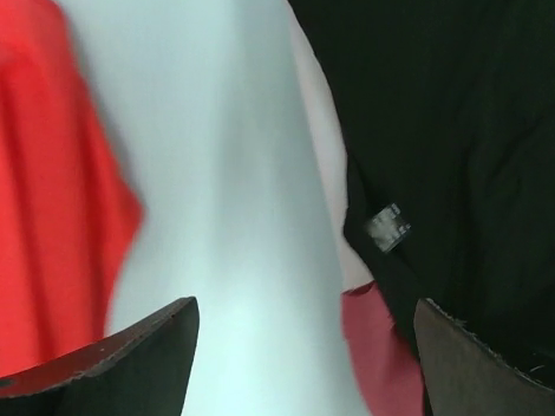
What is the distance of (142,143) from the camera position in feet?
1.056

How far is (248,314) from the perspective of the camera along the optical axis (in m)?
0.329

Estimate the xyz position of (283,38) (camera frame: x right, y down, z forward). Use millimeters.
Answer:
(6, -125, 336)

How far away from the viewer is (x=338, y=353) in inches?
13.26

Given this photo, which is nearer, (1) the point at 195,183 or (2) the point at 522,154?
(2) the point at 522,154

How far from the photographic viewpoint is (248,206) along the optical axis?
1.080 feet

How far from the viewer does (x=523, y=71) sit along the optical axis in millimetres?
214

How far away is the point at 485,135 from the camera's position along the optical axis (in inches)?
8.41

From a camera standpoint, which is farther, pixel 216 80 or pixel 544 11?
pixel 216 80

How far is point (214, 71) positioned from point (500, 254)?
0.229 metres

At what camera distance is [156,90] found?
0.324 m

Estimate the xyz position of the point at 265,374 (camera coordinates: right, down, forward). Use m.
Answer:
(-0.009, 0.124, 0.330)

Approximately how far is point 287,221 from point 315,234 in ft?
0.077

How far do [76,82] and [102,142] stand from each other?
4.4cm

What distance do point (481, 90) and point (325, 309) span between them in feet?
0.629

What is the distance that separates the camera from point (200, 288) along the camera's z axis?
1.065 ft

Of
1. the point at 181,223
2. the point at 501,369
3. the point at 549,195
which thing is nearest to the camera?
the point at 501,369

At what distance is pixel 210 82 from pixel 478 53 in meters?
0.186

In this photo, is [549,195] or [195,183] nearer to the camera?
[549,195]

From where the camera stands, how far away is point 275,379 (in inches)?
13.03

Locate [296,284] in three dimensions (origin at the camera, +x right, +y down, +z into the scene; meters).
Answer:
(0.015, 0.057, 0.333)

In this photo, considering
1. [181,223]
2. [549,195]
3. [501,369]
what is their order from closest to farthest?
1. [501,369]
2. [549,195]
3. [181,223]

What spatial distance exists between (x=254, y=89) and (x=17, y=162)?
0.546 ft
